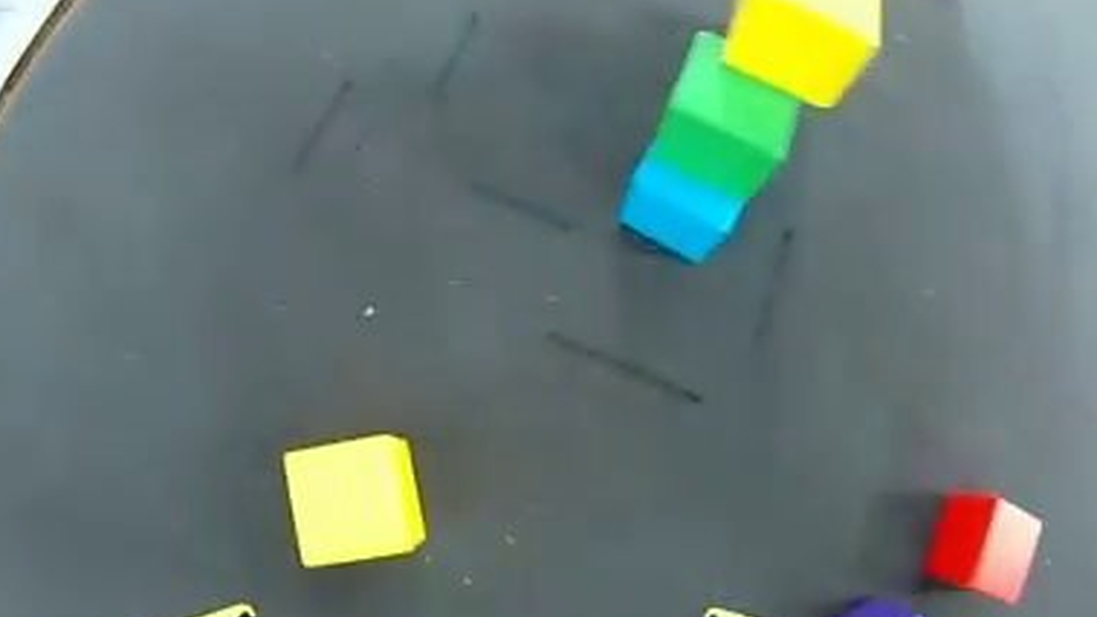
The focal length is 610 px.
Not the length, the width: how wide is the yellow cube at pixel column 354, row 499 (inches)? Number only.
1.3
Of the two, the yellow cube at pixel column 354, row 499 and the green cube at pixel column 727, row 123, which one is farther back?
yellow cube
